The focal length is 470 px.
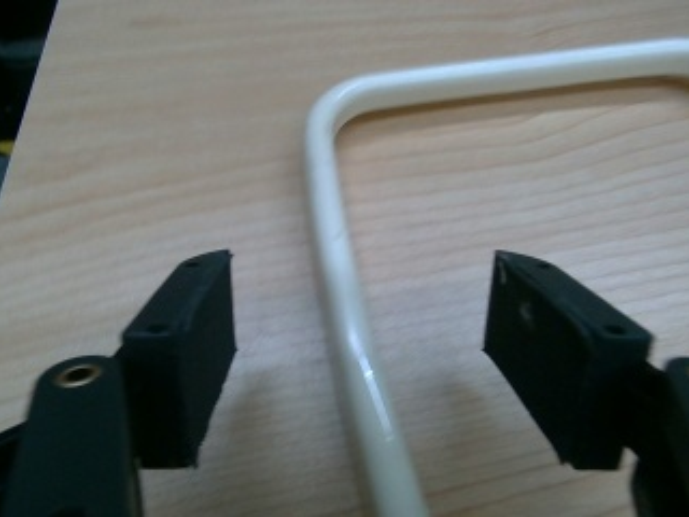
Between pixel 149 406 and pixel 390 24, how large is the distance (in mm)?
191

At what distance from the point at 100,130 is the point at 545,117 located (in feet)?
0.526

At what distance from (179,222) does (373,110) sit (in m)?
0.080

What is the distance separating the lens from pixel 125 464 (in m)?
0.048

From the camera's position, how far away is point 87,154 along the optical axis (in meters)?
0.157

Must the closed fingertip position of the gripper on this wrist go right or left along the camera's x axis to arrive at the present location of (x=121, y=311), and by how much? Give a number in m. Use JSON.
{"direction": "left", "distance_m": 0.063}

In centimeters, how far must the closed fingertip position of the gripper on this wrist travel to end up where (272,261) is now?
3.1

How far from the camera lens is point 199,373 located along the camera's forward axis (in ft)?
0.237

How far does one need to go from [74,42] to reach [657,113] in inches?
9.21

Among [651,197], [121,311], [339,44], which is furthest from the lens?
[339,44]

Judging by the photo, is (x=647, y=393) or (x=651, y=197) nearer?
(x=647, y=393)

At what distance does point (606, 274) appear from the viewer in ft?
0.437

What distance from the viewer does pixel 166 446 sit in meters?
0.068

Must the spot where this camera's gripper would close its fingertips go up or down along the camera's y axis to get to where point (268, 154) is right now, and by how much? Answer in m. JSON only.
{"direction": "up", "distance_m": 0.043}

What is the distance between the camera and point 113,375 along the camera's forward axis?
0.201ft

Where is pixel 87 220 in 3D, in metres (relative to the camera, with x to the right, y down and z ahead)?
(-0.080, -0.012, 0.141)

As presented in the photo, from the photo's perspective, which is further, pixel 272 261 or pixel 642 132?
pixel 642 132

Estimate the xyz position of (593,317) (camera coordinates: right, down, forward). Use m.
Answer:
(0.037, 0.009, 0.072)

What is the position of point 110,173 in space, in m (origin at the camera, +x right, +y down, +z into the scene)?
(-0.079, -0.029, 0.152)

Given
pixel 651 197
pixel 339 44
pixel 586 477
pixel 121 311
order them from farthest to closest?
pixel 339 44 → pixel 651 197 → pixel 121 311 → pixel 586 477

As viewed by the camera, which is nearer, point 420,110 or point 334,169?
point 334,169

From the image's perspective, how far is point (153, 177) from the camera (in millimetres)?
152

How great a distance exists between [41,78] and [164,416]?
0.178m

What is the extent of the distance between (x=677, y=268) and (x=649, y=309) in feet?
0.058

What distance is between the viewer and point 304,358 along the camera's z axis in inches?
4.63

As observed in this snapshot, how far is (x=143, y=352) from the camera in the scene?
6.5 cm

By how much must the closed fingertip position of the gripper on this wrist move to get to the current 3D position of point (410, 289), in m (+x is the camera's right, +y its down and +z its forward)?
(0.015, 0.001, 0.016)
